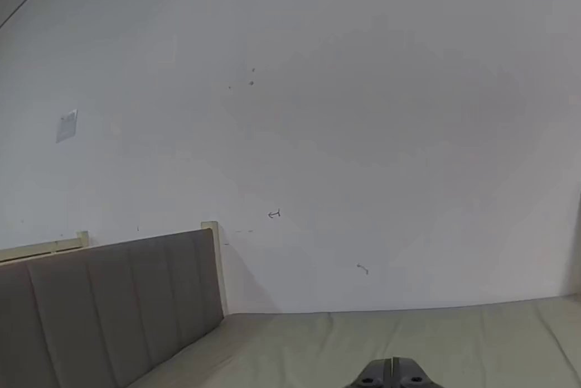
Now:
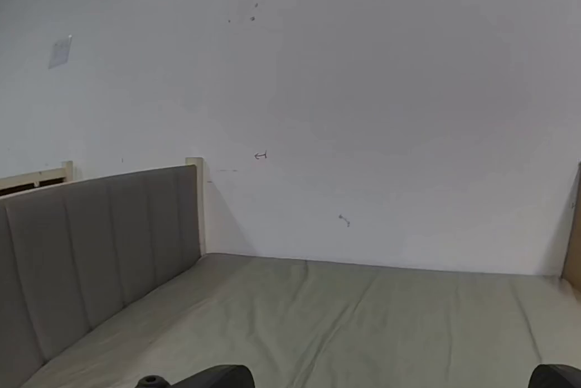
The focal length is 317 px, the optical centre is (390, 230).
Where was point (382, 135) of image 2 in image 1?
[388, 181]
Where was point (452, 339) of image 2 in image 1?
[485, 367]
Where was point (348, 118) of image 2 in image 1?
[354, 168]
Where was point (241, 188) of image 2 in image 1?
[257, 247]
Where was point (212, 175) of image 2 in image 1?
[228, 237]
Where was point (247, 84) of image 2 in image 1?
[253, 145]
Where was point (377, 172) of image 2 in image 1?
[388, 217]
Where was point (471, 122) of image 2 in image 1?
[472, 156]
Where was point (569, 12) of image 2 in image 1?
[546, 34]
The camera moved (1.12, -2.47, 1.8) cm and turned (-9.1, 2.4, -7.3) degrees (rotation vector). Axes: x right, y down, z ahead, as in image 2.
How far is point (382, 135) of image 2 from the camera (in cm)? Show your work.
Match in image 1: (388, 181)
Lens distortion: small
With the camera's turn undone = (388, 181) rotated by (9.1, -2.4, 7.3) degrees = (384, 127)
Parallax in y = 127 - 135 = -8 px, too small to triangulate
Depth ≈ 110.3 cm
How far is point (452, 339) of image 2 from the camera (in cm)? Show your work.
Match in image 1: (485, 367)
Lens distortion: too large to triangulate
Depth ≈ 73.1 cm
